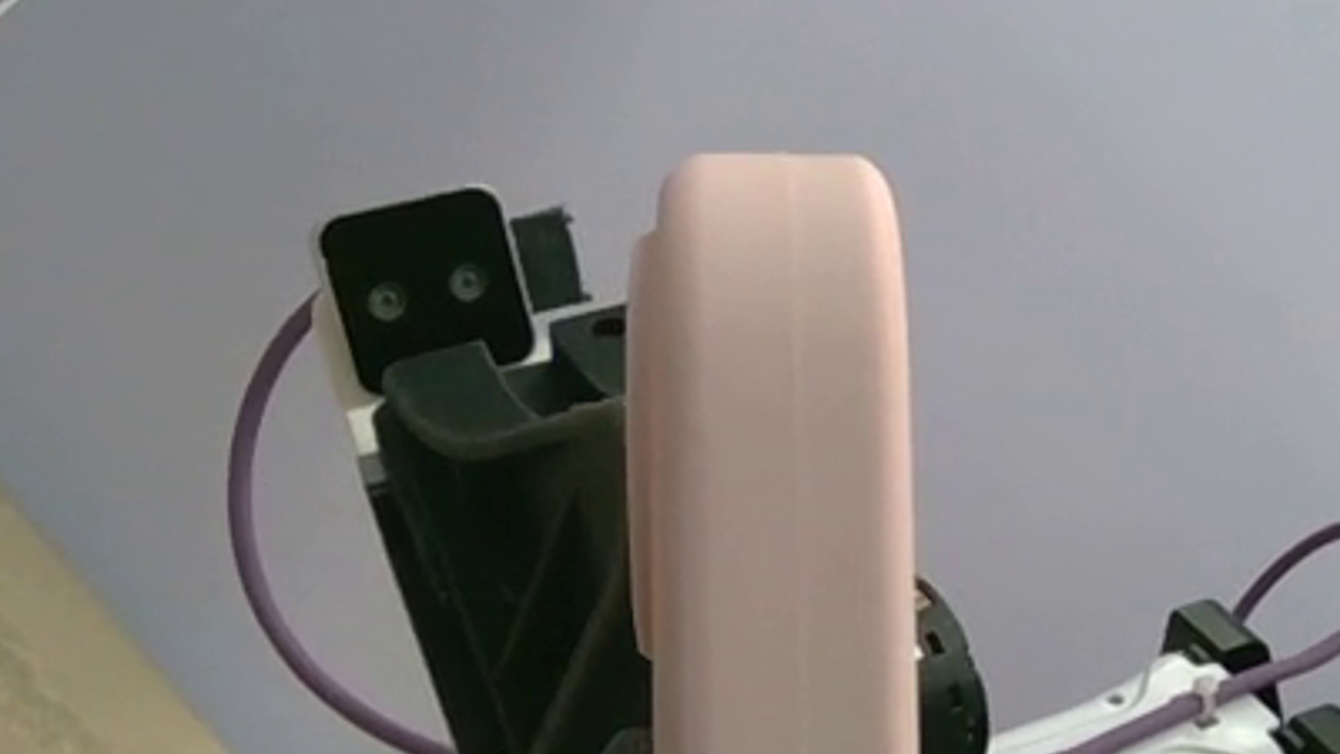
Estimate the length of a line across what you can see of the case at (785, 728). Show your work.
True size ~ 1.2 cm
Edges: (653, 731), (914, 726)
Size in pixels = sqrt((914 - 653)**2 + (731 - 726)**2) = 261 px
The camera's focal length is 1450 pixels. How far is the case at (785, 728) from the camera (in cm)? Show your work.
Distance = focal length * true size / size in pixels = 1450 * 1.2 / 261 = 6.7 cm
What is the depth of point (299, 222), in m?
0.84
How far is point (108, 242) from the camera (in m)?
0.84
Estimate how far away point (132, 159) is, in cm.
84.1
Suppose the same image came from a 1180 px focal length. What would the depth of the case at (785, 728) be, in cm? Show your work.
Distance = focal length * true size / size in pixels = 1180 * 1.2 / 261 = 5.4 cm
